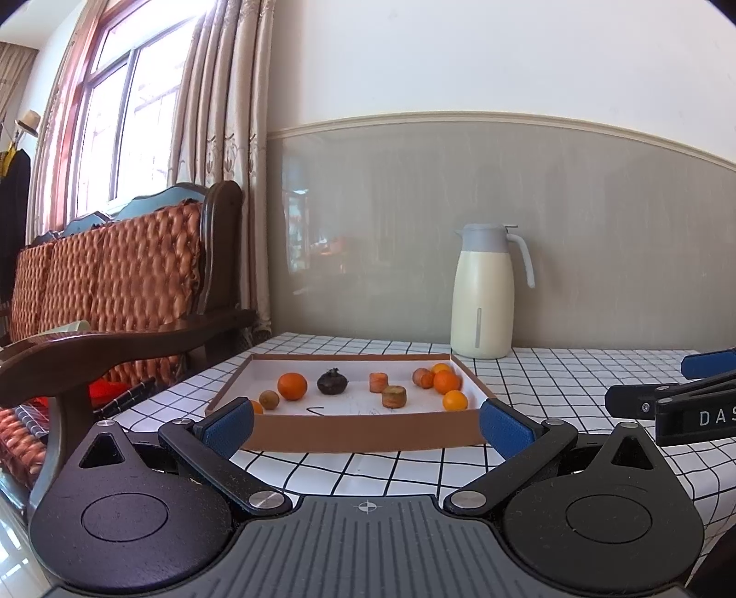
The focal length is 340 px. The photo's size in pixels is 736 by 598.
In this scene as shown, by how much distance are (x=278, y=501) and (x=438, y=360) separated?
0.516 m

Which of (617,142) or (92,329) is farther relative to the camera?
(92,329)

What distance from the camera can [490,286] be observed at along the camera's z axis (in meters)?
0.648

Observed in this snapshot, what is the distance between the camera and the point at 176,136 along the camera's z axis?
2.729 ft

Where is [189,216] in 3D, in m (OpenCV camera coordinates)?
(-0.449, -0.256, 0.763)

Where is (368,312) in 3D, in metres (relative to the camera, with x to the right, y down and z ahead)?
(0.003, -0.013, 0.869)

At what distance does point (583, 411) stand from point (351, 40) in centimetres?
107.2

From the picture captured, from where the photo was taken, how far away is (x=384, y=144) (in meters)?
0.788

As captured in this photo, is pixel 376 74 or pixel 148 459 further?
pixel 376 74

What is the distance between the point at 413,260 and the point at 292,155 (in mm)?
439

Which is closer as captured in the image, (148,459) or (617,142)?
(148,459)

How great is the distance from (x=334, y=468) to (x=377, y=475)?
0.045 metres

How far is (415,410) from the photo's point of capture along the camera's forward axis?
1.490ft

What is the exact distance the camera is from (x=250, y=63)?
77.0 cm

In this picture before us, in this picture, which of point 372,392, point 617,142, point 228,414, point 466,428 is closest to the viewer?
point 228,414

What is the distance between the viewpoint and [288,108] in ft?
2.787

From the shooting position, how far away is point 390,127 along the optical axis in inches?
30.53

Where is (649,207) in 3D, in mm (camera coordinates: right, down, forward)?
(725, -284, 628)

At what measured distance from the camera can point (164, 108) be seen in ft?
3.551

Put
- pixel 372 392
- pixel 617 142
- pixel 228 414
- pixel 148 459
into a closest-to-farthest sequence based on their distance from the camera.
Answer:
1. pixel 148 459
2. pixel 228 414
3. pixel 372 392
4. pixel 617 142

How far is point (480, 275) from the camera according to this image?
65.4 centimetres

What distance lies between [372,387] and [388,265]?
40.4 centimetres

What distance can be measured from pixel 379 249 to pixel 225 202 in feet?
1.333
